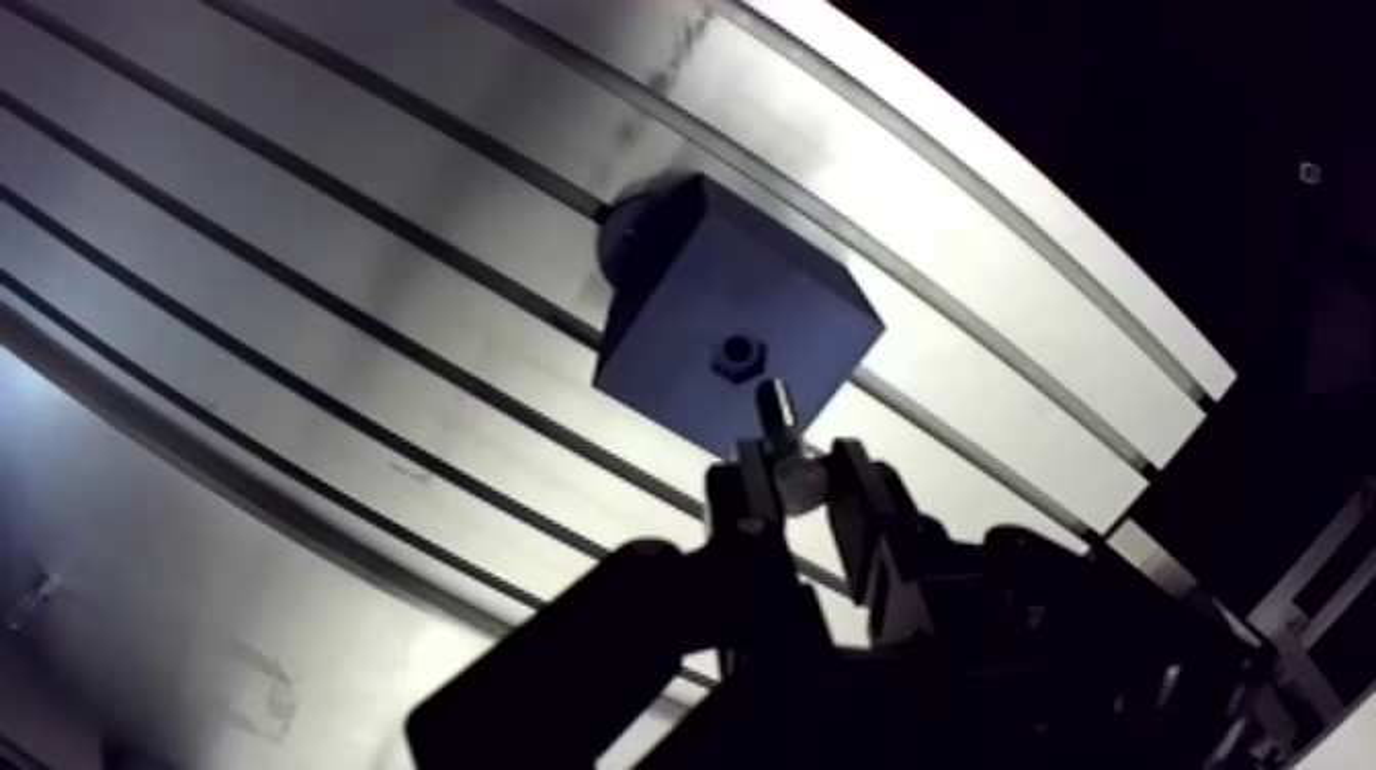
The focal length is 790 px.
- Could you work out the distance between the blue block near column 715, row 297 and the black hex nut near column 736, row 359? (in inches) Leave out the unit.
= 1.1
